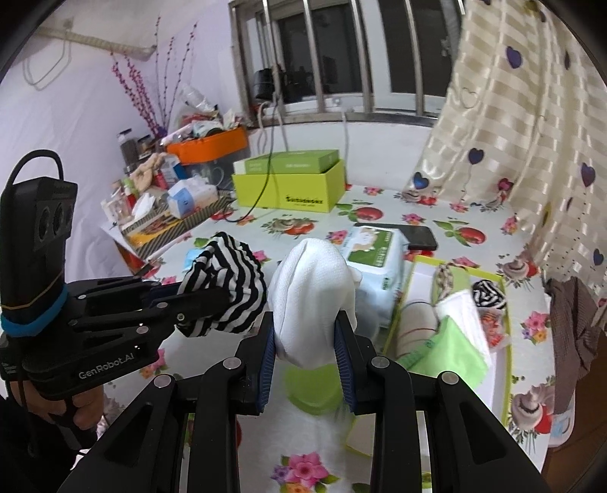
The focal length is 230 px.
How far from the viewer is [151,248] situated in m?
0.49

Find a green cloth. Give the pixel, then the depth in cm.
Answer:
(448, 360), 18.6 cm

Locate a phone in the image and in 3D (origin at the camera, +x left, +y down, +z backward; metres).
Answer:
(417, 235), at (-0.220, -0.043, -0.408)

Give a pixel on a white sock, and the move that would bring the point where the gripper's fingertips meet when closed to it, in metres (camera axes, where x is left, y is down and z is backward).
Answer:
[309,300], offset (-0.002, -0.017, 0.020)

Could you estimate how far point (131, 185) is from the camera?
0.71 m

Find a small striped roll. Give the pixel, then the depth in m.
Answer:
(489, 296), 0.239 m

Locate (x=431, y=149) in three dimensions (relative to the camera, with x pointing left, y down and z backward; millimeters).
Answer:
(-312, -264, -461)

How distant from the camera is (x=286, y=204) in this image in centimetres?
56.8

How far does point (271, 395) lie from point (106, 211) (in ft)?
3.56

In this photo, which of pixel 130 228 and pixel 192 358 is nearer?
pixel 192 358

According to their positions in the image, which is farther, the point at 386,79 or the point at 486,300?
the point at 386,79

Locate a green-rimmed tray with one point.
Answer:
(505, 364)

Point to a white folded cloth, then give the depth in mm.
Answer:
(459, 311), 205 mm

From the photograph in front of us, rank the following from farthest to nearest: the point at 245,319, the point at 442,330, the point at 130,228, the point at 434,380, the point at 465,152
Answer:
the point at 130,228
the point at 465,152
the point at 442,330
the point at 245,319
the point at 434,380

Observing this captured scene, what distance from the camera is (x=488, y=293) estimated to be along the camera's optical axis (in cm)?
24.6

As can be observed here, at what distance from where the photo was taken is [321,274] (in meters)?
0.11

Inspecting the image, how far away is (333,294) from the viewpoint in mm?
111

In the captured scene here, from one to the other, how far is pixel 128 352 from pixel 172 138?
81.9 cm

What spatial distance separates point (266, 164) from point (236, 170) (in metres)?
0.10

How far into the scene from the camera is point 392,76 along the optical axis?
46.8 cm

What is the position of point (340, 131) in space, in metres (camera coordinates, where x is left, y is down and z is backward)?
(-0.104, -0.352, -0.577)

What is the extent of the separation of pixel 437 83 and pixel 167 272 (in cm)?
81.6

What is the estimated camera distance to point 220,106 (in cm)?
70.3
